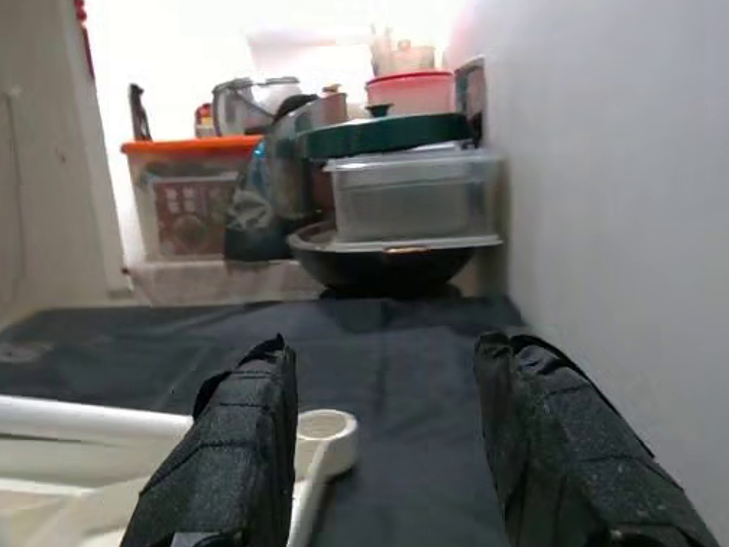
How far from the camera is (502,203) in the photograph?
0.943 meters

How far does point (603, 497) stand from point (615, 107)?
1.692ft

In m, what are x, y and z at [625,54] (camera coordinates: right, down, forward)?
(0.210, -0.176, 0.490)

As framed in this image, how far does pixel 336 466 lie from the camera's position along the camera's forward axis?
497 millimetres

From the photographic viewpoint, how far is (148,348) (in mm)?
892

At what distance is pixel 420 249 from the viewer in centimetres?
95.2

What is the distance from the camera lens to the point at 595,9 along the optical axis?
1.783ft

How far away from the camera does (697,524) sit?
0.206 ft

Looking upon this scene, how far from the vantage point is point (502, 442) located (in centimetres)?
8.9

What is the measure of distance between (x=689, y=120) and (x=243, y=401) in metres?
0.426

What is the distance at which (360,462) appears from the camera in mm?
522

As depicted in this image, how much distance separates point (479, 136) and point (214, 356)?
1.901 feet

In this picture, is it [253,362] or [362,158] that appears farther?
[362,158]

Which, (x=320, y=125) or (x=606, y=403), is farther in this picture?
(x=320, y=125)

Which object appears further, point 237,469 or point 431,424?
point 431,424

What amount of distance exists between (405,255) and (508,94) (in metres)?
0.283

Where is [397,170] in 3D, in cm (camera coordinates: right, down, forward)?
(5.0, -16.4, 94.2)
